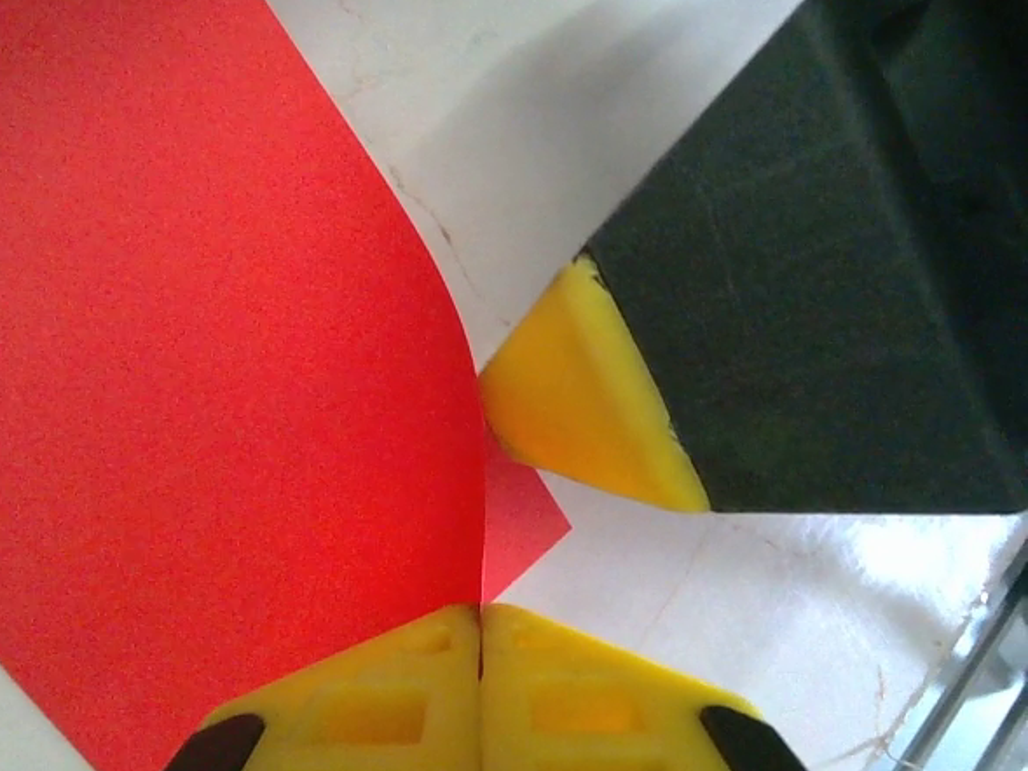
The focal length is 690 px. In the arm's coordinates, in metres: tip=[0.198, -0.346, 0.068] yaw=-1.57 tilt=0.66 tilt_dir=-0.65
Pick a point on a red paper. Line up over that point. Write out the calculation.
Red paper: pixel (196, 419)
Going straight down, the gripper lands at: (374, 571)
Error right in the picture ≈ -0.035 m
Error up in the picture ≈ 0.032 m
Picture right, in the arm's axes = (cos(yaw), sin(yaw)) = (cos(-1.57), sin(-1.57)) = (0.001, -1.000)
Picture up, in the arm's axes = (-sin(yaw), cos(yaw)) = (1.000, 0.001)
Move = error right × picture right + error up × picture up = -0.035 × (0.001, -1.000) + 0.032 × (1.000, 0.001) = (0.032, 0.035) m
Target = tip + move = (0.198, -0.346) + (0.032, 0.035) = (0.230, -0.311) m
Distance to move = √(0.032² + 0.035²) = 0.047 m
Lined up before moving (within 0.02 m)? 0.047 ≥ 0.02, so no
